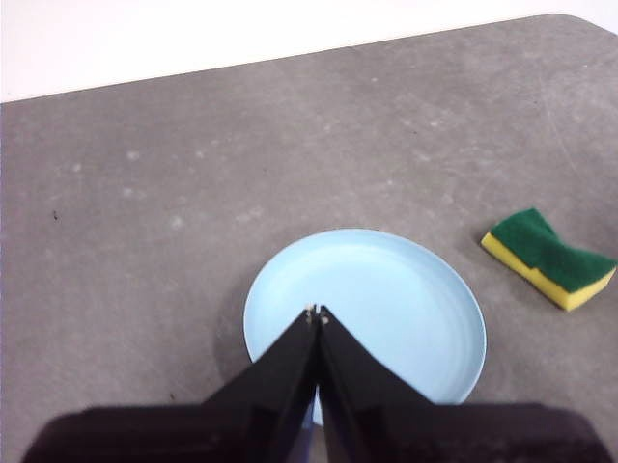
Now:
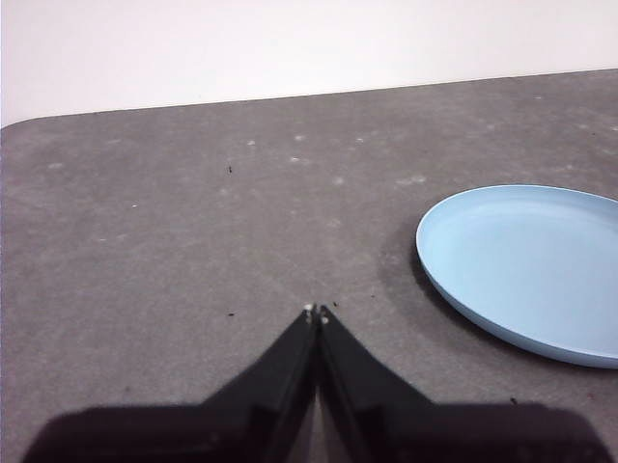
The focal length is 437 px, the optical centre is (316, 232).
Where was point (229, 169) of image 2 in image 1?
[53, 214]
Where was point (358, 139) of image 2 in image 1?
[198, 154]
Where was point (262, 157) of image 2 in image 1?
[91, 191]
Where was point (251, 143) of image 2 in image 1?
[77, 168]
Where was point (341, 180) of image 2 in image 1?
[179, 221]
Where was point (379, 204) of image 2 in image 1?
[217, 253]
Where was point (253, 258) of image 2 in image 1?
[88, 349]
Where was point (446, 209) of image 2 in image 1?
[274, 269]
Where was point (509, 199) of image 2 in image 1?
[330, 244]
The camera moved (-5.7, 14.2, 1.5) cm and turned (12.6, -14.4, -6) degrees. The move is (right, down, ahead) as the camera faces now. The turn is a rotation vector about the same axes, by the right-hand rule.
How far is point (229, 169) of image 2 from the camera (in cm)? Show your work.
In image 1: (53, 214)
Lens distortion: small
Without the rotation = (53, 214) rotated by (-12.6, 14.4, 6) degrees = (182, 288)
Shift in y = 288 - 169 = 119 px
Pixels from centre = 288 - 232 = 56 px
Depth = (focal length · move down - pixels from centre · move ahead) / shift = (437 · 14.2 - 56 · 1.5) / 119 = (6205.4 - 84) / 119 = 6121.4 / 119 = 51.4 cm
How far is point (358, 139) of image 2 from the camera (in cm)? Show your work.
In image 1: (198, 154)
Lens distortion: small
Without the rotation = (198, 154) rotated by (-12.6, 14.4, 6) degrees = (315, 247)
Shift in y = 247 - 139 = 108 px
Pixels from centre = 247 - 232 = 15 px
Depth = (focal length · move down - pixels from centre · move ahead) / shift = (437 · 14.2 - 15 · 1.5) / 108 = (6205.4 - 22.5) / 108 = 6182.9 / 108 = 57.2 cm
